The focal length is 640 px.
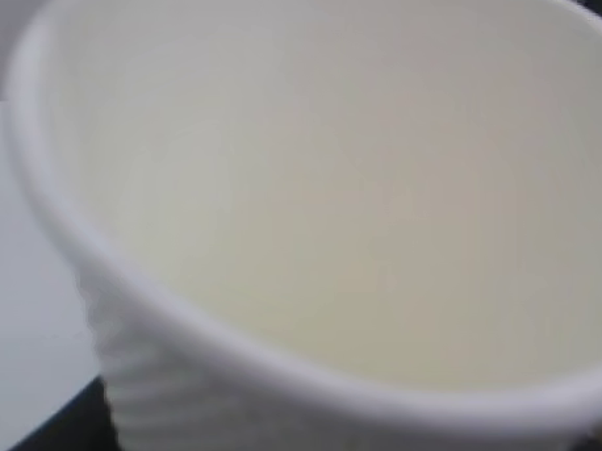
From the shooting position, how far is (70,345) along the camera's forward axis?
365mm

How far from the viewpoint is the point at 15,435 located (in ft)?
1.031

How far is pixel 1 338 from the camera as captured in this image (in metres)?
0.366

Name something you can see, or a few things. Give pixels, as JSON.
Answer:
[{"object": "paper cup", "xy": [359, 268]}]

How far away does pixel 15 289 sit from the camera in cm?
40.0

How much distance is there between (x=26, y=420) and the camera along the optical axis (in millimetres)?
322

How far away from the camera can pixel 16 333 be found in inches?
14.56
